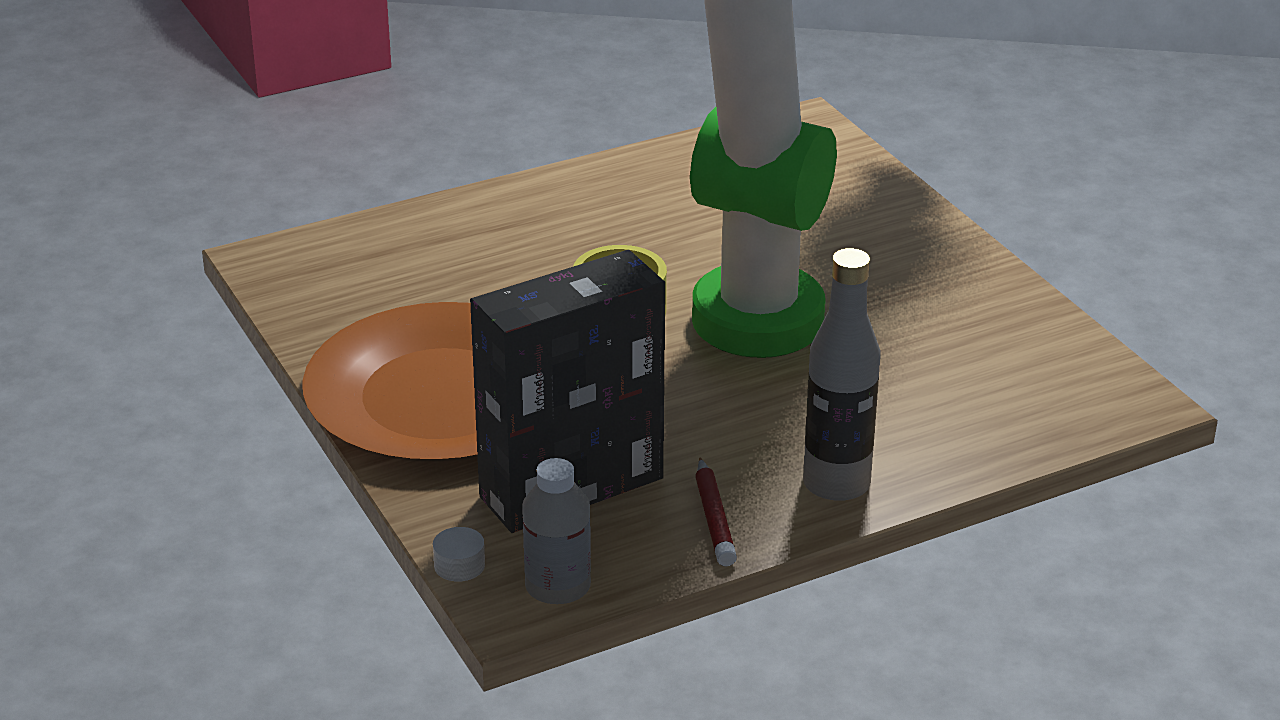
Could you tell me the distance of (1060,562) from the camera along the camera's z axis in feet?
10.587

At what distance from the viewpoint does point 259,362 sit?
143.01 inches

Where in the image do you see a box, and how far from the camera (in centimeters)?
(570, 381), 189.9 centimeters

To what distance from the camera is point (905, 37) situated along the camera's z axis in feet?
15.059

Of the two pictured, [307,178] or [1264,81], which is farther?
[1264,81]

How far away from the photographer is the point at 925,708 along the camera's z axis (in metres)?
2.980

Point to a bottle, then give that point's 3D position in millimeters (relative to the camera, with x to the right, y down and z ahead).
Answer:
(842,387), at (171, 23, 1924)

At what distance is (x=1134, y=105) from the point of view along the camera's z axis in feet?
14.286

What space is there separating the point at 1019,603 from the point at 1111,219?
1.077m

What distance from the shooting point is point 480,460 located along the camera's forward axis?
1965 millimetres

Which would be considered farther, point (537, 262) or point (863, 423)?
point (537, 262)

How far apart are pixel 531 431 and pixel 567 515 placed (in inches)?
4.06

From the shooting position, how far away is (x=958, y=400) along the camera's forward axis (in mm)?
2117

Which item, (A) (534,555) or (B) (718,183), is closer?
(A) (534,555)

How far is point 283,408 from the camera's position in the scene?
3529 mm

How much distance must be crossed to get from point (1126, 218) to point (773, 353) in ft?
6.545

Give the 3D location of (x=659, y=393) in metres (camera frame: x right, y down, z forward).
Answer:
(0.017, 0.029, 1.961)

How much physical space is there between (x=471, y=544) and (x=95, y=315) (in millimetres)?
2002

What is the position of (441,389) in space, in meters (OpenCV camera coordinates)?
(-0.185, 0.027, 2.122)
